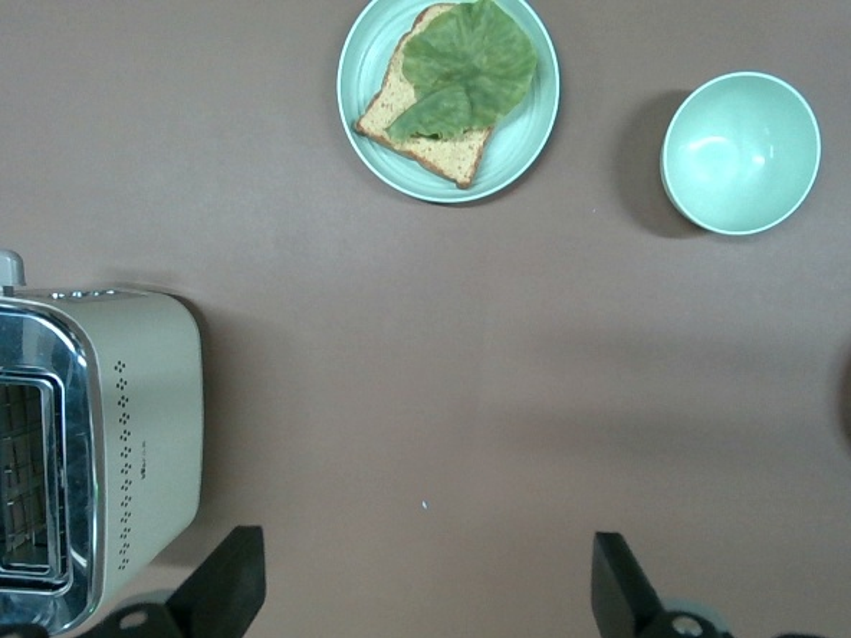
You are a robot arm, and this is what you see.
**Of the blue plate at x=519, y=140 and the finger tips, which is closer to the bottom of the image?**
the finger tips

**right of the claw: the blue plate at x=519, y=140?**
yep

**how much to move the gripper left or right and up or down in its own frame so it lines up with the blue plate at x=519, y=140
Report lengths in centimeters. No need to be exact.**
right 6, up 23

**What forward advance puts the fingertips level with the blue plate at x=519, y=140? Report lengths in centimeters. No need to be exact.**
37

